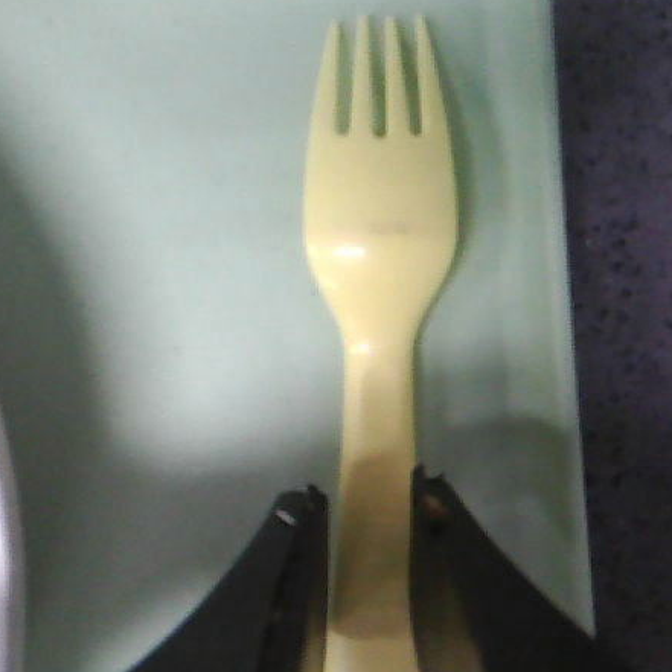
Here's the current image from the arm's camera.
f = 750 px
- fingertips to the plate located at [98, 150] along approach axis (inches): 1.7
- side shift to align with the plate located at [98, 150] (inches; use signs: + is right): -1.9
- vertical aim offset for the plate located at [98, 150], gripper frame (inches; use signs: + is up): 2.2
